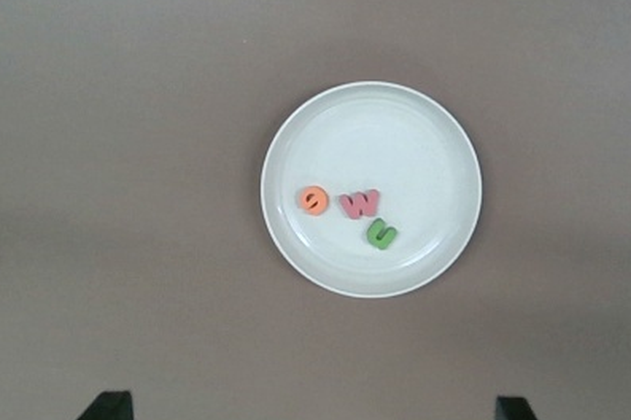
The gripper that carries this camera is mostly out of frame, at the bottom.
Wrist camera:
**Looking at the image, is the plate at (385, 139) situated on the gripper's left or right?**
right

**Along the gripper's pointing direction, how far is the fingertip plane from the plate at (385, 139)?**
0.407 metres

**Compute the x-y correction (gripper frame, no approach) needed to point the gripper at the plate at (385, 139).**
0.038 metres right and 0.055 metres up

